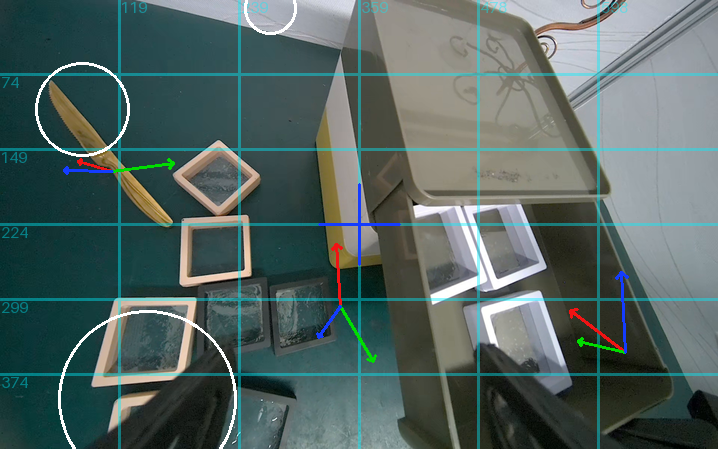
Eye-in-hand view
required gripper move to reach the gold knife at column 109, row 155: Left by 28 cm, up by 2 cm, forward by 22 cm.
